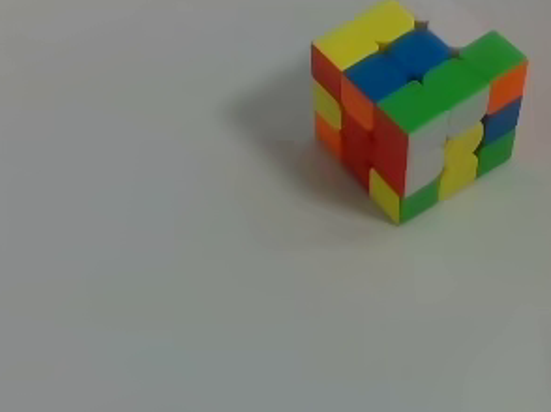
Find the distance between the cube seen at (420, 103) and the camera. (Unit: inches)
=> about 12.3 inches
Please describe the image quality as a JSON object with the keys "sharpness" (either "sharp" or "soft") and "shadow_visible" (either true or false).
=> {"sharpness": "soft", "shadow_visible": true}
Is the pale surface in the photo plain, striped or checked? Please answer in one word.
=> Plain
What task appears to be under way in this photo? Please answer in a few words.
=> Unclear; possibly picking up a puzzle cube
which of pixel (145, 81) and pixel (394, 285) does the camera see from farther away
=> pixel (145, 81)
